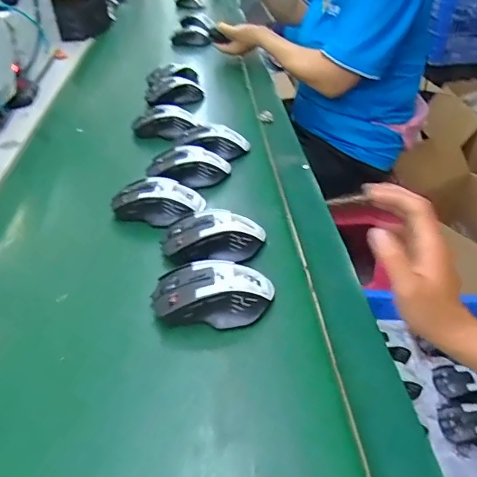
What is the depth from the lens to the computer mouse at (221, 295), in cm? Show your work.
Edge pixels: (153, 291), (273, 300)
Physical span parallel to the image plane ≈ 11.7 cm
Span in the image = √((273 − 153)² + (300 − 291)²) = 120 px
Focal length ≈ 440 px
Distance from the camera = focal length × physical span ÷ span in the image = 440 × 11.7 ÷ 120 = 42.9 cm
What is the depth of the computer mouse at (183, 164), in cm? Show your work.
Edge pixels: (156, 156), (228, 177)
Physical span parallel to the image plane ≈ 10.6 cm
Span in the image = √((228 − 156)² + (177 − 156)²) = 75 px
Distance from the camera = focal length × physical span ÷ span in the image = 440 × 10.6 ÷ 75 = 62.2 cm
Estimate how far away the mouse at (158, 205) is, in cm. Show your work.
Edge pixels: (117, 192), (203, 209)
Physical span parallel to the image plane ≈ 11.3 cm
Span in the image = √((203 − 117)² + (209 − 192)²) = 88 px
Distance from the camera = focal length × physical span ÷ span in the image = 440 × 11.3 ÷ 88 = 56.5 cm
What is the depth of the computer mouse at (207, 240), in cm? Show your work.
Edge pixels: (161, 242), (266, 237)
Physical span parallel to the image plane ≈ 12.0 cm
Span in the image = √((266 − 161)² + (242 − 237)²) = 105 px
Distance from the camera = focal length × physical span ÷ span in the image = 440 × 12.0 ÷ 105 = 50.3 cm
